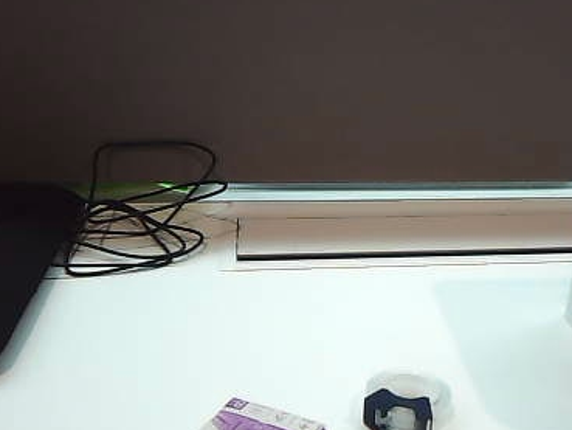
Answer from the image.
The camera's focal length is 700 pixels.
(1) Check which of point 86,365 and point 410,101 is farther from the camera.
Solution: Point 410,101
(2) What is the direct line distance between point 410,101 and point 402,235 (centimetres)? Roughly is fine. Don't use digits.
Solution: Thirteen centimetres
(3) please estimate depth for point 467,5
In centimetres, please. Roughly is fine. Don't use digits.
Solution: Sixty-three centimetres
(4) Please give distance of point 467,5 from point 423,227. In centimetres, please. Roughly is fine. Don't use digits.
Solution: Twenty centimetres
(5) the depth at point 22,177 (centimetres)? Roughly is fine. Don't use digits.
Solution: Sixty-eight centimetres
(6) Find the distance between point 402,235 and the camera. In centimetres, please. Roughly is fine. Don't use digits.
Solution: Sixty-two centimetres
